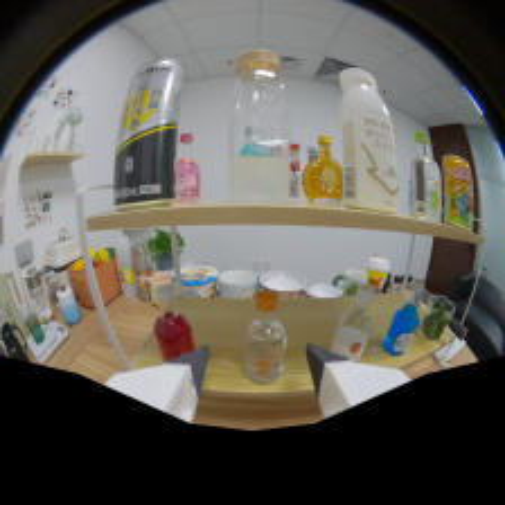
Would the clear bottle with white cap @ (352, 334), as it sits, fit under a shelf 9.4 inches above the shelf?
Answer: Yep
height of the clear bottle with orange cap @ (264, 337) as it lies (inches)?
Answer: About 3.9 inches
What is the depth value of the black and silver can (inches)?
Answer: About 4.4 inches
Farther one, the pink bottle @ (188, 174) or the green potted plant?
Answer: The green potted plant
